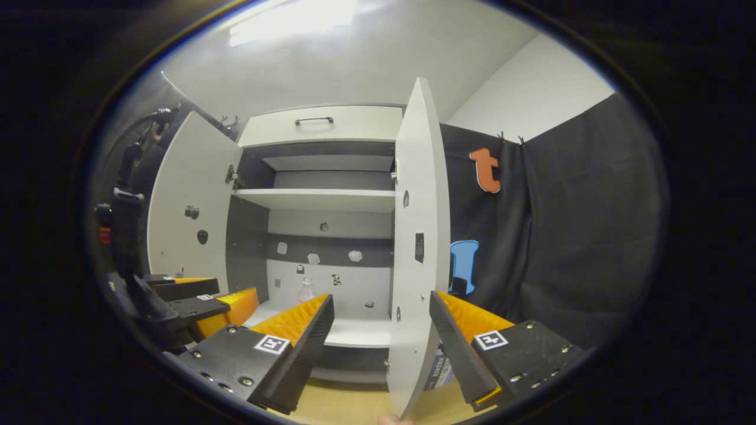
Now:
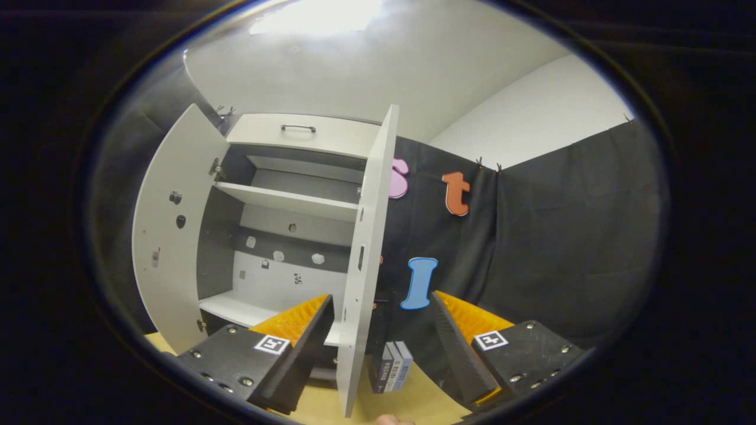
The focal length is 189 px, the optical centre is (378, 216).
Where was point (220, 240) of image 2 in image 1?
[249, 251]
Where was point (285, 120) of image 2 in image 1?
[298, 115]
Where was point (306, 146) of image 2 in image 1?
[326, 137]
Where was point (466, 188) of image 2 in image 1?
[495, 163]
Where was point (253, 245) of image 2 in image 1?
[284, 251]
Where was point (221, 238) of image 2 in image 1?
[250, 249]
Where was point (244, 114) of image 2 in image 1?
[252, 117]
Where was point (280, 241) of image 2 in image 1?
[312, 243]
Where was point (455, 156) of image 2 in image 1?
[476, 133]
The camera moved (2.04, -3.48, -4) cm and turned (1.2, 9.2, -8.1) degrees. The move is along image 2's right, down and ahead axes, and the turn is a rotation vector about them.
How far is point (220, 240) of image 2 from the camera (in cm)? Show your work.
Same point in image 1: (249, 251)
Lens distortion: too large to triangulate
Depth: about 55.9 cm
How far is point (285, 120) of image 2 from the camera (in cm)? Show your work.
Same point in image 1: (298, 115)
Lens distortion: too large to triangulate
Depth: about 52.2 cm
